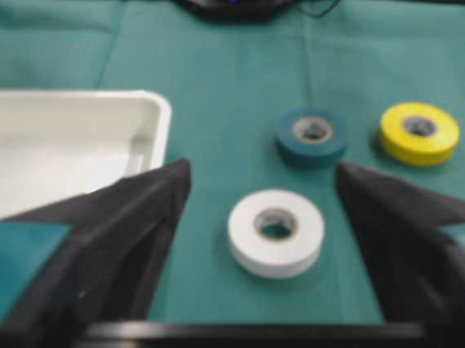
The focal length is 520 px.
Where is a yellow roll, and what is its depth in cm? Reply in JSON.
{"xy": [419, 134], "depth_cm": 51.3}
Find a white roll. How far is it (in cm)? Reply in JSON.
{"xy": [285, 257], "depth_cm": 39.3}
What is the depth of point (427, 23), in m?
0.70
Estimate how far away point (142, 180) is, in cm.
13.6
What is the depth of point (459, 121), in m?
0.55
